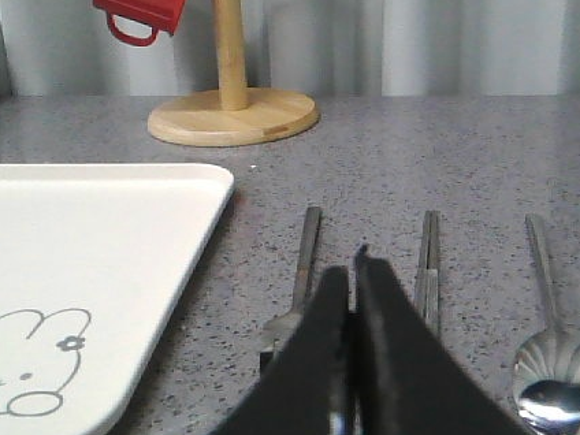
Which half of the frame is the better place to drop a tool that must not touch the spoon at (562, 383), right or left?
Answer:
Left.
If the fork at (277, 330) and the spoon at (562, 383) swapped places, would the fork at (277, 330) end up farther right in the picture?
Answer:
Yes.
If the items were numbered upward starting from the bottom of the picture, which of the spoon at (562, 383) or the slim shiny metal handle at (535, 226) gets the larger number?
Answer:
The slim shiny metal handle.
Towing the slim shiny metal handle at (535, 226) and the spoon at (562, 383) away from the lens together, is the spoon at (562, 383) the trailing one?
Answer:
Yes.
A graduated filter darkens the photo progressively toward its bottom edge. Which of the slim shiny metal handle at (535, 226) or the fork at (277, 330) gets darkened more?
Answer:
The fork.
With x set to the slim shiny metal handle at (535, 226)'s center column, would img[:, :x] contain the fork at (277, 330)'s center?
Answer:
Yes.
